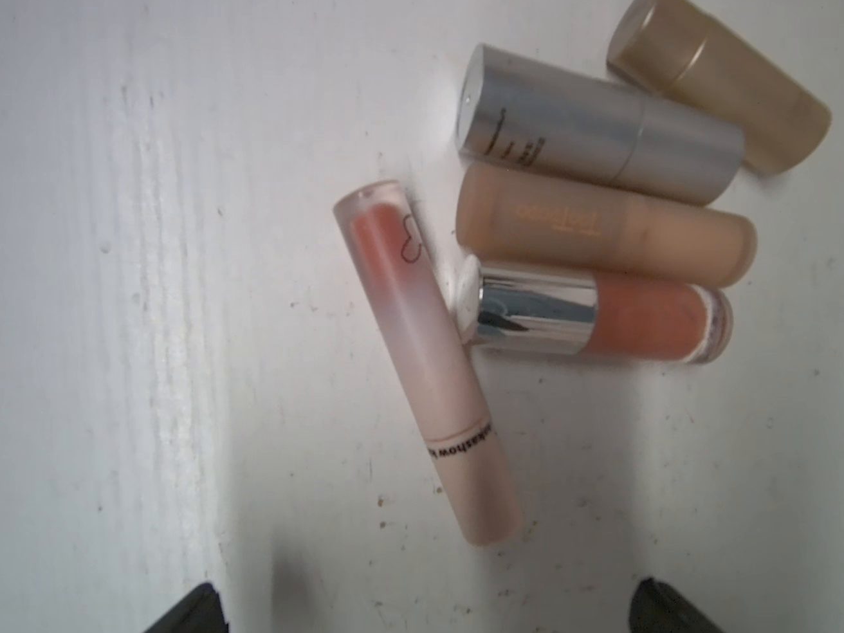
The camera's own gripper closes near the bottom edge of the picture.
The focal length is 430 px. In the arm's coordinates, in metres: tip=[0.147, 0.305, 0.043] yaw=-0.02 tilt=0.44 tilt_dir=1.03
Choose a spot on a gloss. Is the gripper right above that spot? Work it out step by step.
Gloss: at (591, 311)
Spot straight below the gripper: (406, 532)
Gap right in the image ≈ 0.045 m
Gap up in the image ≈ 0.060 m
Image right, in the arm's axes = (cos(yaw), sin(yaw)) = (cos(-0.02), sin(-0.02)) = (1.000, -0.020)
Image up, in the arm's axes = (-sin(yaw), cos(yaw)) = (0.020, 1.000)
Move = gap right × image right + gap up × image up = 0.045 × (1.000, -0.020) + 0.060 × (0.020, 1.000) = (0.046, 0.059) m
Goal = tip + move = (0.147, 0.305) + (0.046, 0.059) = (0.193, 0.364) m
Distance to move = √(0.046² + 0.059²) = 0.075 m
Lined up (within 0.02 m)? 0.075 ≥ 0.02, so no
